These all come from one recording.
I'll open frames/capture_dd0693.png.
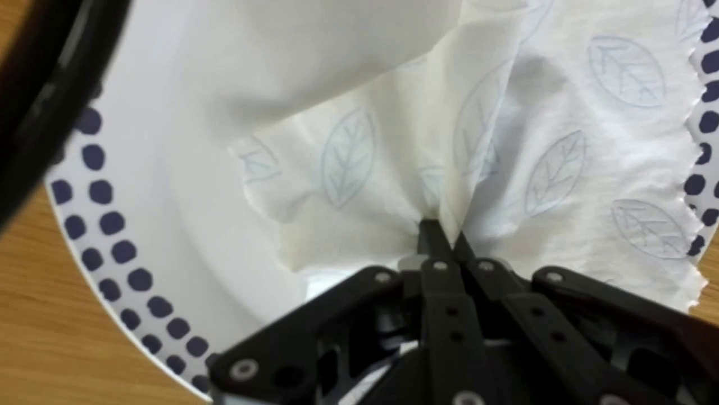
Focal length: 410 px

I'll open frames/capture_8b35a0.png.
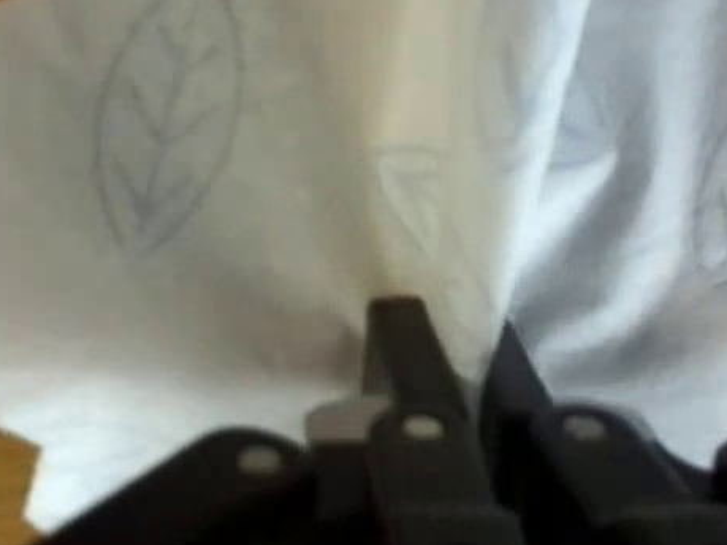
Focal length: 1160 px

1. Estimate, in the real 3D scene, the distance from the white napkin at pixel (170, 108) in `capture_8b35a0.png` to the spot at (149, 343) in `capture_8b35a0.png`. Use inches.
1.3 inches.
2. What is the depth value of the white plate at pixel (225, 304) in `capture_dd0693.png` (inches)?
6.7 inches.
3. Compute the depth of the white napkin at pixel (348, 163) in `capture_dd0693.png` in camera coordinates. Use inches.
6.2 inches.
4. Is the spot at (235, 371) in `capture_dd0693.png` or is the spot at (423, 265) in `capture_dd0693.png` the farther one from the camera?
The spot at (423, 265) in `capture_dd0693.png`.
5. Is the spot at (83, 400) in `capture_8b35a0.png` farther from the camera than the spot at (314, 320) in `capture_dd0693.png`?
Yep.
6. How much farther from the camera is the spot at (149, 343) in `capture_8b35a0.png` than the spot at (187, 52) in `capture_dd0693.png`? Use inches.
0.9 inches.
